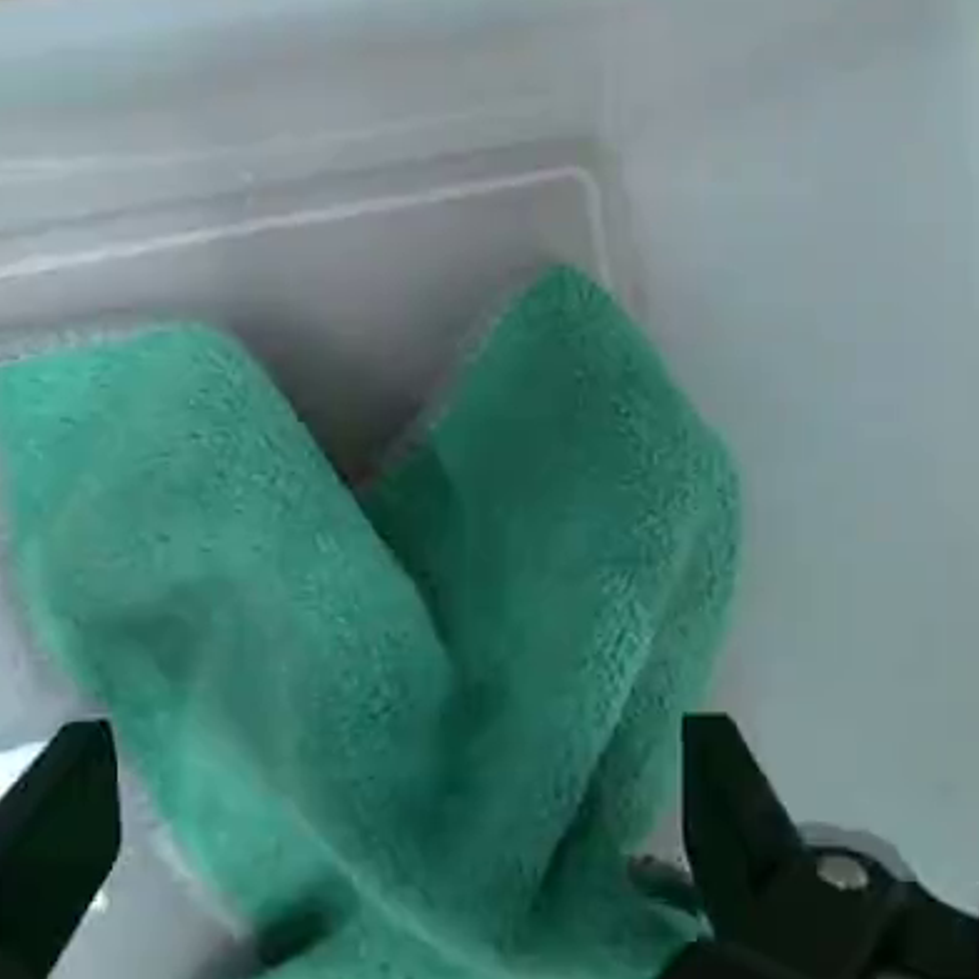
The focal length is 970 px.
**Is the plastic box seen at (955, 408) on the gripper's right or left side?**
Right for the plastic box seen at (955, 408).

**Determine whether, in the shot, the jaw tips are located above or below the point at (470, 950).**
In the shot, the jaw tips are above the point at (470, 950).

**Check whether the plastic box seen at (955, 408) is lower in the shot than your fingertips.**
Nope.

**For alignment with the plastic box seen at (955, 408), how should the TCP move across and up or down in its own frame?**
It's 12.0cm to the right and 4.2cm up in the gripper's frame.

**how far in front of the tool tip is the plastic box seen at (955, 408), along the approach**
6.7cm ahead.

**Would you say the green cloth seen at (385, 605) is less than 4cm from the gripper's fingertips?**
yep

